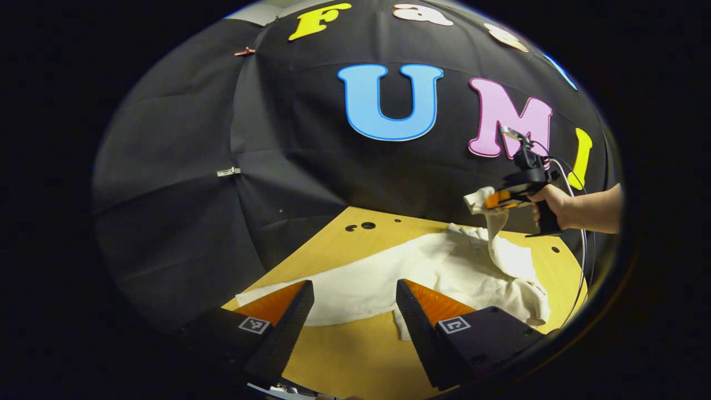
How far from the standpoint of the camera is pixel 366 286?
1.183ft

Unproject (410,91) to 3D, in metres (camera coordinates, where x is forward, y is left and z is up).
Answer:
(0.423, -0.166, 0.389)

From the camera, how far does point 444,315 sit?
0.08 meters

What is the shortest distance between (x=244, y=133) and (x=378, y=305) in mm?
806

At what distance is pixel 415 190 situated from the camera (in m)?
0.61

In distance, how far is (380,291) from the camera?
1.120 ft

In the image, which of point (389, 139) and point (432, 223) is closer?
point (389, 139)

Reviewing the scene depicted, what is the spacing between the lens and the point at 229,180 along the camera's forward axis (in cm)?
57.0

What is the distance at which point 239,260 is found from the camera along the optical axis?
1.974 ft

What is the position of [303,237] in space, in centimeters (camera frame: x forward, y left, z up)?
(78.4, 24.4, -17.5)

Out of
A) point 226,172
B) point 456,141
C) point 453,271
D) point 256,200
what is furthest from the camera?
point 256,200

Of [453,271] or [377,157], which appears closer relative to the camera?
[453,271]

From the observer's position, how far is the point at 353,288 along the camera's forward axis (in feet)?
1.17

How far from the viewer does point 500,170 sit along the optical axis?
430 mm

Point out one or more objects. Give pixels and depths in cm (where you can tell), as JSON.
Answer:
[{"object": "yellow wooden table", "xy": [344, 355]}, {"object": "cream fabric garment", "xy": [422, 272], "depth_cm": 39.1}]

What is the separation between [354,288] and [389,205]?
0.42m

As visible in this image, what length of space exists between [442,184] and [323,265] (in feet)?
1.56

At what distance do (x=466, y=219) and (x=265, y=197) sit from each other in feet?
2.69
